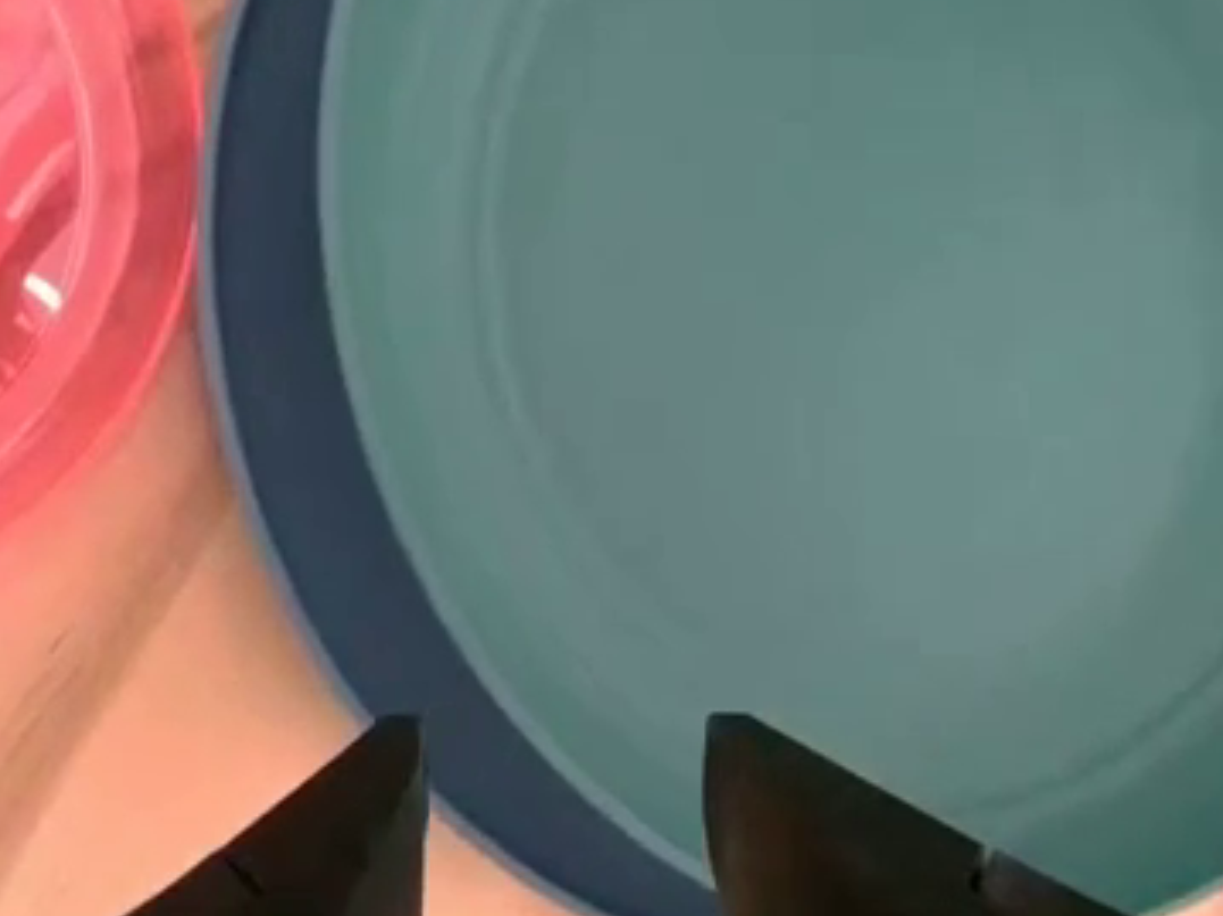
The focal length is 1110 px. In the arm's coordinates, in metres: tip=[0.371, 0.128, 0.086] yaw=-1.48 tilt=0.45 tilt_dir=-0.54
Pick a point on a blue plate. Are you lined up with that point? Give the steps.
Blue plate: at (294, 566)
Going straight down, the gripper lands at: (422, 681)
Gap right in the picture ~ -0.019 m
Gap up in the picture ~ 0.018 m
Picture right, in the arm's axes = (cos(yaw), sin(yaw)) = (cos(-1.48), sin(-1.48)) = (0.091, -0.996)
Picture up, in the arm's axes = (-sin(yaw), cos(yaw)) = (0.996, 0.091)
Move = gap right * picture right + gap up * picture up = -0.019 * (0.091, -0.996) + 0.018 * (0.996, 0.091) = (0.016, 0.021) m
Goal = tip + move = (0.371, 0.128) + (0.016, 0.021) = (0.387, 0.149) m
Distance to move = sqrt(0.016**2 + 0.021**2) = 0.026 m
Lined up (within 0.02 m)? 0.026 >= 0.02, so no
